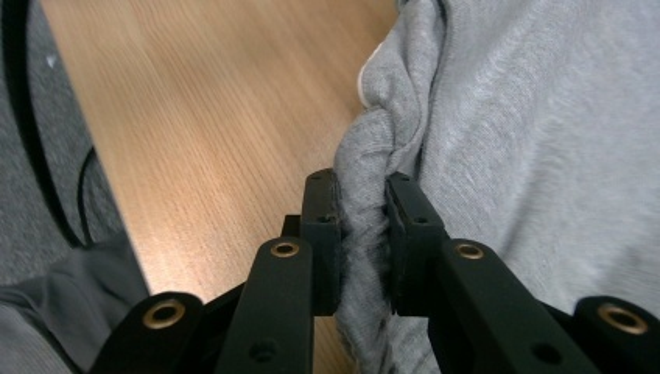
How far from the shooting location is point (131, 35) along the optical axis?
163 millimetres

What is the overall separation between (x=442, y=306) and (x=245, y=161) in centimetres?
9.8

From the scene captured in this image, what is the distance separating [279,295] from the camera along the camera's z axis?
0.198 ft

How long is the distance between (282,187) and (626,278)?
0.427ft

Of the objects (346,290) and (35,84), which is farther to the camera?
(35,84)

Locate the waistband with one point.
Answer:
(366, 156)

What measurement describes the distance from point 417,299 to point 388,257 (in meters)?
0.01

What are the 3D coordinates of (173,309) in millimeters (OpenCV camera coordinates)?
(-28, 22, 61)

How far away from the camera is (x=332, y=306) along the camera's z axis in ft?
0.28

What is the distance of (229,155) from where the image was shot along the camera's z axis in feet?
0.47

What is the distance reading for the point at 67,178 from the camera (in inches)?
30.87

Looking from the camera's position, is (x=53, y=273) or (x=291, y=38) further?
(x=53, y=273)

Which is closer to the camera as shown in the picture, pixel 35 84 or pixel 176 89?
pixel 176 89

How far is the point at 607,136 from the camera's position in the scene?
161 millimetres

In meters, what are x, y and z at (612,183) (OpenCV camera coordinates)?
(0.125, -0.002, 0.148)

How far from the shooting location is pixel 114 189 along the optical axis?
0.13m

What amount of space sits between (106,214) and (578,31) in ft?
2.87

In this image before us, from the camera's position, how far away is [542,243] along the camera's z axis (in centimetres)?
12.6
